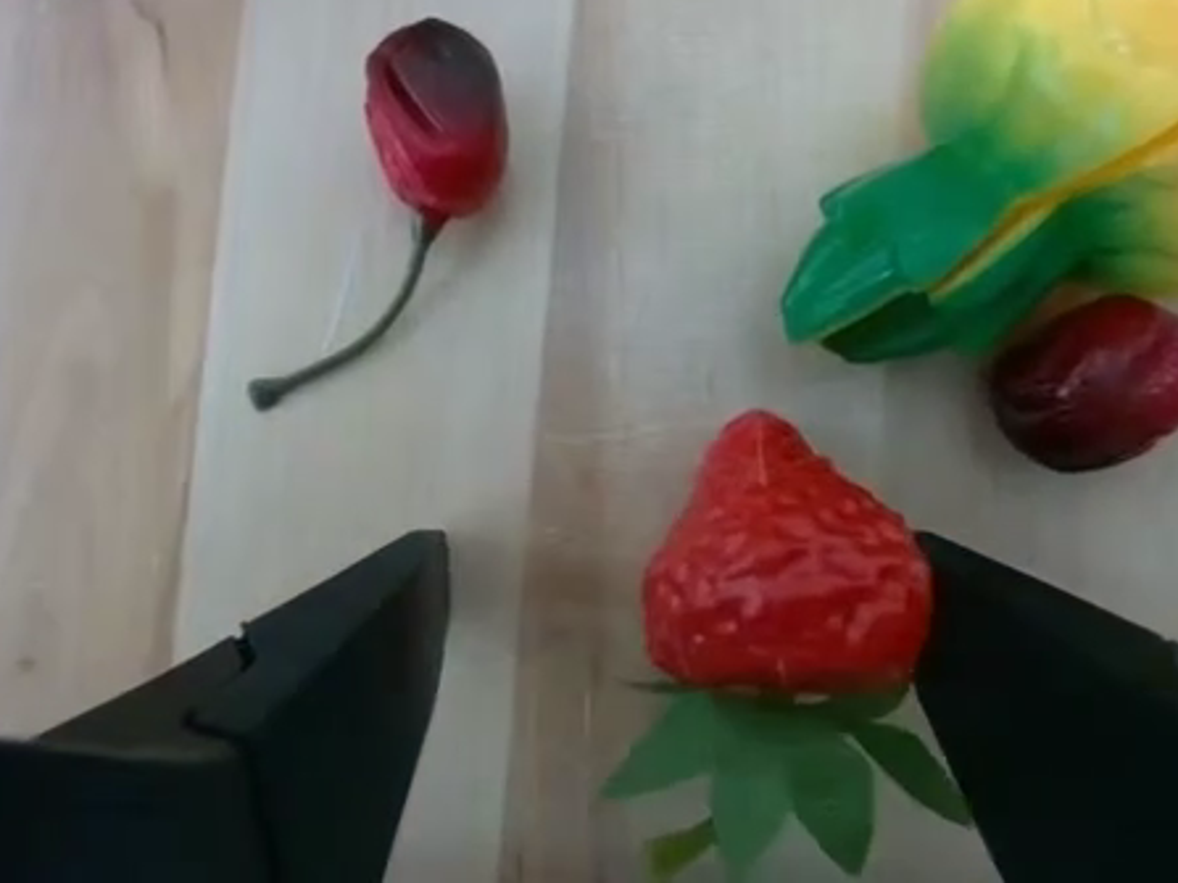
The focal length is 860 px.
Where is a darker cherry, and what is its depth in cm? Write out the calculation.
Position in the image: (1097, 375)
Edge pixels: (1057, 318), (1143, 451)
Size in pixels = sqrt((1143 - 1057)^2 + (451 - 318)^2) = 158 px
Actual size: about 1.9 cm
Distance from the camera = focal length * actual size / size in pixels = 860 * 1.9 / 158 = 10.3 cm
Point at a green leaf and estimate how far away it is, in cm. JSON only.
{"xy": [931, 230], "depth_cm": 9.1}
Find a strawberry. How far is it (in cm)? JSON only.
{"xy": [784, 568], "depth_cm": 8.8}
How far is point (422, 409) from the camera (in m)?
0.11
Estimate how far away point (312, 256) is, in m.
0.11
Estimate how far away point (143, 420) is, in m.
0.11
